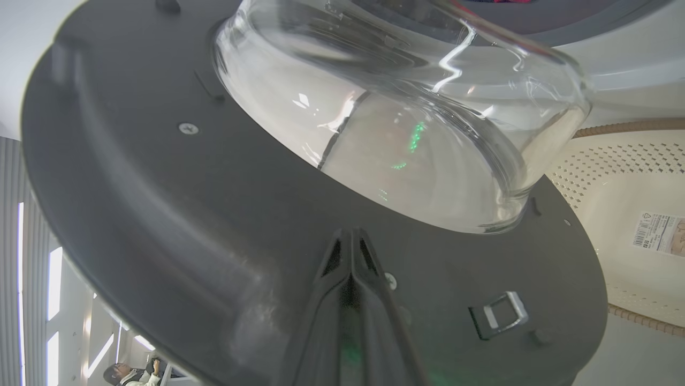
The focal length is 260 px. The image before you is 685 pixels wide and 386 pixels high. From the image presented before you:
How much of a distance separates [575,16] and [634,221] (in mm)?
354

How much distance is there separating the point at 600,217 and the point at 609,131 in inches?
6.73

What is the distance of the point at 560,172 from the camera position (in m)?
0.438

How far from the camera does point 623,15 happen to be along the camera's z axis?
207 mm

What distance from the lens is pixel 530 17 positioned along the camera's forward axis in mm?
270

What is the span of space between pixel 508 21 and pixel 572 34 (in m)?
0.067

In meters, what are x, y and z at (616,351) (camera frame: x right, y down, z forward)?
(0.427, 0.212, 0.381)

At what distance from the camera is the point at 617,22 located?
21.7cm

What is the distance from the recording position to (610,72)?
0.898 ft

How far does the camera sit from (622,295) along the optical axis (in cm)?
34.3

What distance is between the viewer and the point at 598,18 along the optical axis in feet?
0.727

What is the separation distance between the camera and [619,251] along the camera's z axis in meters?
0.405

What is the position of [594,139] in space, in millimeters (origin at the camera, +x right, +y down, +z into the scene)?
(378, -113, 375)
